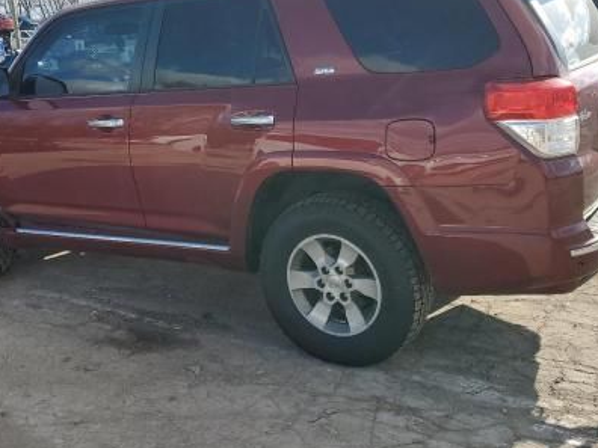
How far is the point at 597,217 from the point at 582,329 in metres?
0.93

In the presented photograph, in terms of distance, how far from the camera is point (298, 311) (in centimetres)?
394

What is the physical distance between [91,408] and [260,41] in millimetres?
1988

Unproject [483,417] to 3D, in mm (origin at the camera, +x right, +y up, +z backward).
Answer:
(793, -829, -3461)

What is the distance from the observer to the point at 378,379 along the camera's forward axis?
3814mm

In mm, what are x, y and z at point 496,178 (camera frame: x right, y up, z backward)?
(826, 192, -3318)

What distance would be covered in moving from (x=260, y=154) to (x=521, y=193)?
4.17 ft

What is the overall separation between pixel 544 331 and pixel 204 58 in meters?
2.33

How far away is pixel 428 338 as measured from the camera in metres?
4.25

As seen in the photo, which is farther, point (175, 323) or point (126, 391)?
point (175, 323)

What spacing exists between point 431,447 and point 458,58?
1.64 meters

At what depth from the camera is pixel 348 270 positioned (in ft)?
12.4

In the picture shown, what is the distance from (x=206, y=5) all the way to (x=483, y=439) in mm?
2563

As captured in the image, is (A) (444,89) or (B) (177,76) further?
(B) (177,76)

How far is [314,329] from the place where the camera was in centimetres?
394

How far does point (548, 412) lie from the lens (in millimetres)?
3480

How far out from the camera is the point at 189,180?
4.18 metres

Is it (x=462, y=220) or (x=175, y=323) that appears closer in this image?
(x=462, y=220)

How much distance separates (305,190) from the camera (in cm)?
399

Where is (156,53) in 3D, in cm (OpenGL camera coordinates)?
(-80, 96, -431)

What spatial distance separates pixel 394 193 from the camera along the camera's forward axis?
3.54 meters
